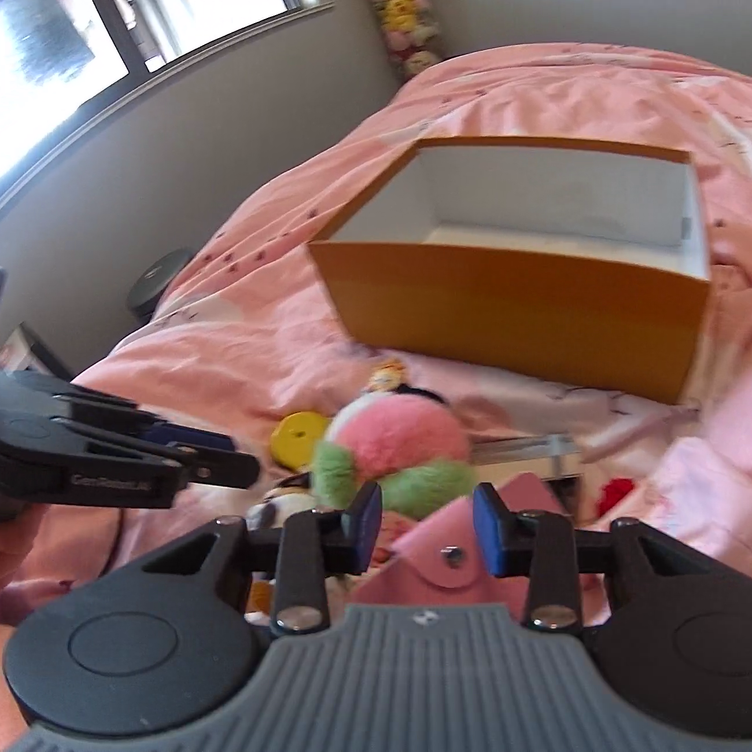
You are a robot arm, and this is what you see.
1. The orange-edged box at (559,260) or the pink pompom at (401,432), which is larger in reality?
The orange-edged box
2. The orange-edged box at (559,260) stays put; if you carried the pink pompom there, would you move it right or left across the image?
Right
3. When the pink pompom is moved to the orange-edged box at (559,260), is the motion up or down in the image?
Up
